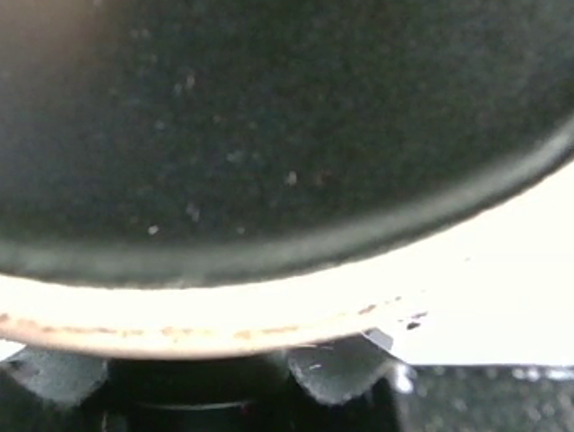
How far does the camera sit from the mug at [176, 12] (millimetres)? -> 66
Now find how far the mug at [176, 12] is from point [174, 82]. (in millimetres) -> 7
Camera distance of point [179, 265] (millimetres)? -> 68
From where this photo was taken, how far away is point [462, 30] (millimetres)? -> 70
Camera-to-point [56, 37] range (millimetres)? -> 64
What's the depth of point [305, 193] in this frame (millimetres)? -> 70
